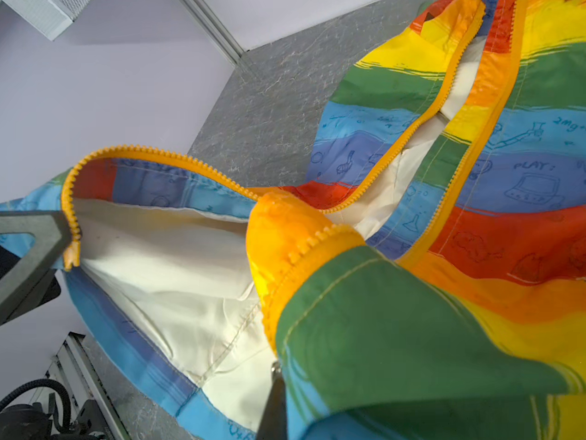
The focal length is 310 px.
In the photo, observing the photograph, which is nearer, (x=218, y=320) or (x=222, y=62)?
(x=218, y=320)

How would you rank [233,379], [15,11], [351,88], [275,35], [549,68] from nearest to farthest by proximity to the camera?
[233,379], [549,68], [351,88], [15,11], [275,35]

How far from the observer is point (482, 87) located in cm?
28.1

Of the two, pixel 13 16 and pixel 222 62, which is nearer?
pixel 13 16

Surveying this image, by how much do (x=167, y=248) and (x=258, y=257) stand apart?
4.03 inches

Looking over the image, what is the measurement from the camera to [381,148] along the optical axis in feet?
0.99

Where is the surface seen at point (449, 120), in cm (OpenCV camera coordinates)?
(14.4, -8.6, 28.6)

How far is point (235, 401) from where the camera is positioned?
16.5cm

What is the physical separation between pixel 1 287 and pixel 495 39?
1.356ft

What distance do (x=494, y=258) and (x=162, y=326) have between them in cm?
21.6

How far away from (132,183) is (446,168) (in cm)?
23.7

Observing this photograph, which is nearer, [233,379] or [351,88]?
[233,379]

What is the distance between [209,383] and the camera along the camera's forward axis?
0.565ft

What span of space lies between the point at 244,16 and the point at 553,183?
28.34 inches

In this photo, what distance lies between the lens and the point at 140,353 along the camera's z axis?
17.9 centimetres

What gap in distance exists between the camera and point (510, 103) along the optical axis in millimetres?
260

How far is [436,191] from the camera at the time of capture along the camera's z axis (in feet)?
0.83

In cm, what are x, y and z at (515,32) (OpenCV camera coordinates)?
(19.7, -15.6, 27.4)

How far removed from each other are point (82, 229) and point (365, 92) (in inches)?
11.39

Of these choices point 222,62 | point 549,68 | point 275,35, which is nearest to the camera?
point 549,68

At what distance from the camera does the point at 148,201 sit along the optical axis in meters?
0.20

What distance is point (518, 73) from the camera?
26.6 cm

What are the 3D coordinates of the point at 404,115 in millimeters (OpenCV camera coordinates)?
(110, -97, 306)
